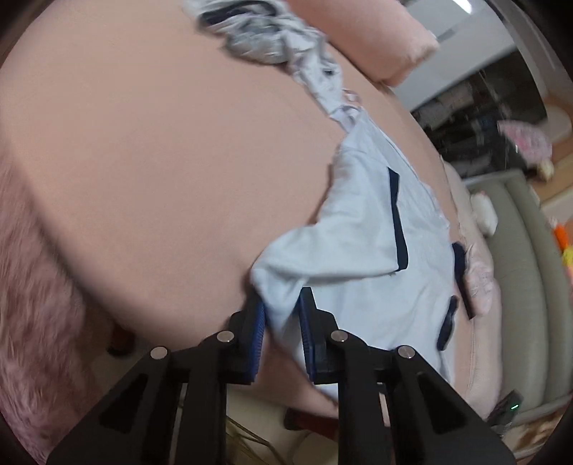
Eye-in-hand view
What's the as-the-crow-flies distance from the point at 375,81 to the point at 343,223?
A) 1808 millimetres B) 3596 millimetres C) 7152 millimetres D) 909 millimetres

D)

What distance separates the point at 343,223 from the camera?
A) 77 millimetres B) 111 millimetres C) 228 millimetres D) 159 millimetres

D)

What's the 3D distance the point at 404,90 to the point at 303,220?
A) 4469 millimetres B) 2222 millimetres C) 8989 millimetres D) 1105 millimetres

B)

the camera and the point at 303,220 less than 400 millimetres apart?
A) Yes B) No

A)

